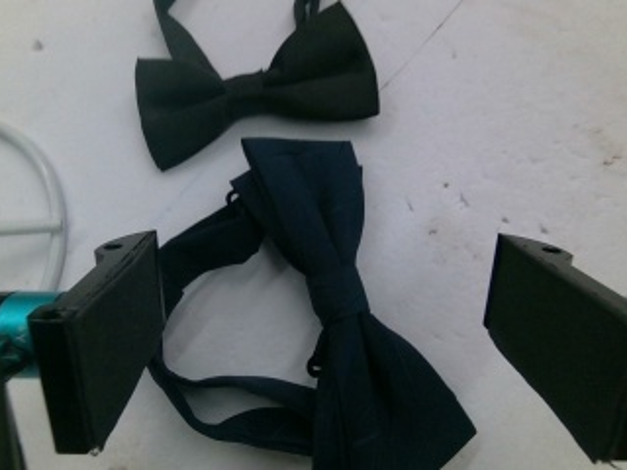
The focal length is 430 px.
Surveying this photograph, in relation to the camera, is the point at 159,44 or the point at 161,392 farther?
the point at 159,44

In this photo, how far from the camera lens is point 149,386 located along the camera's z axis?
15.0cm

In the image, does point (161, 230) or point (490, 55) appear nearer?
point (161, 230)

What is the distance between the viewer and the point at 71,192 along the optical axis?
0.17 m

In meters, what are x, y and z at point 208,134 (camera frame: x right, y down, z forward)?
(-0.044, -0.042, 0.176)

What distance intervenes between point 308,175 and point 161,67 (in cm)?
8.0

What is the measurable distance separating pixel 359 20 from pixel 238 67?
0.06 metres

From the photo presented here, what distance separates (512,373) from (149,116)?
0.17m

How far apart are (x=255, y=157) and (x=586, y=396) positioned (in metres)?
0.11

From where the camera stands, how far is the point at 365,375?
13.0cm

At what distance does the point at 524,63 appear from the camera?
0.619 feet

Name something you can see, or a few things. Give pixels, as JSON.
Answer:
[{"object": "black bow tie", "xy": [259, 89]}, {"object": "navy bow tie", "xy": [337, 294]}]

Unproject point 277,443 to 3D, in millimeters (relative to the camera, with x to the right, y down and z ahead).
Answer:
(-12, 65, 132)

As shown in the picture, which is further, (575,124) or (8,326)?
(575,124)

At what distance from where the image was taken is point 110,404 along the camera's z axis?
2.84 inches

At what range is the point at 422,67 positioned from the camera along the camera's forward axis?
0.19 meters

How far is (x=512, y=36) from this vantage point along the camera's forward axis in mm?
194

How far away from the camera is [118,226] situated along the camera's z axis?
0.555 ft
